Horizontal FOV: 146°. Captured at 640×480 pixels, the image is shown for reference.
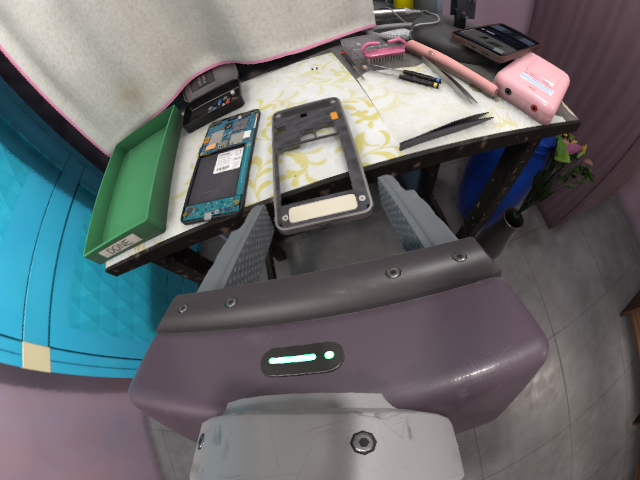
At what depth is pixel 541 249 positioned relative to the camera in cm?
73.4

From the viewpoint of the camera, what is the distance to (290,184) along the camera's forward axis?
20.3 cm

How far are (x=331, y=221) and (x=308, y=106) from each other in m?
0.14

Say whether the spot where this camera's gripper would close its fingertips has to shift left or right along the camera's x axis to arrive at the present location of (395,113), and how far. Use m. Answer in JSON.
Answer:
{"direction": "right", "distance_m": 0.070}

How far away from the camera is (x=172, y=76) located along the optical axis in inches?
10.15

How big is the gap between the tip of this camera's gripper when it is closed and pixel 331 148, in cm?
6.0

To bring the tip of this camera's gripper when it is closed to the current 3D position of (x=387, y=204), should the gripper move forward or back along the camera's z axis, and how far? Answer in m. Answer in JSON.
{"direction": "back", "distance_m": 0.027}

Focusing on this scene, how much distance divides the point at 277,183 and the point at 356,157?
6.7 cm

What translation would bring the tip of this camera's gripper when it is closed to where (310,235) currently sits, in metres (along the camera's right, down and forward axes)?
(-0.037, 0.010, 0.733)

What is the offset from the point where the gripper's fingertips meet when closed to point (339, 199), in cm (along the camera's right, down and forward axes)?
(1.1, -0.3, -0.5)

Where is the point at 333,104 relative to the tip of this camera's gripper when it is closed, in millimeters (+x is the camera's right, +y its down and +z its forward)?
(11, -109, 42)

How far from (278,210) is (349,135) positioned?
0.09 metres

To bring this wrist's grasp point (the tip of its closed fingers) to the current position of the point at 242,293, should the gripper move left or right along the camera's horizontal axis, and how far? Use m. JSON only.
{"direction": "left", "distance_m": 0.028}

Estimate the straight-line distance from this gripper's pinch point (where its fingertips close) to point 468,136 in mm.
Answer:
148

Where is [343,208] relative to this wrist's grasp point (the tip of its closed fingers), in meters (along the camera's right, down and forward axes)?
(0.014, 0.004, -0.008)

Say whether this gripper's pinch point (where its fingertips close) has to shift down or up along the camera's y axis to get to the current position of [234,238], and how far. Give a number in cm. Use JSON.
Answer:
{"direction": "down", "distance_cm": 2.5}

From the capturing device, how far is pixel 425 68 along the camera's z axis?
239 millimetres

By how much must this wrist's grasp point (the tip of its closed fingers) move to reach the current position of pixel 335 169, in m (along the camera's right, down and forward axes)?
(0.010, -0.031, 0.015)

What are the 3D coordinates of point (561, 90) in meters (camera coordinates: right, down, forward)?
(0.283, -0.175, 0.156)

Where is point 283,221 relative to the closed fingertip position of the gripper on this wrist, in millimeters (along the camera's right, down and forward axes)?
(-29, 13, -2)
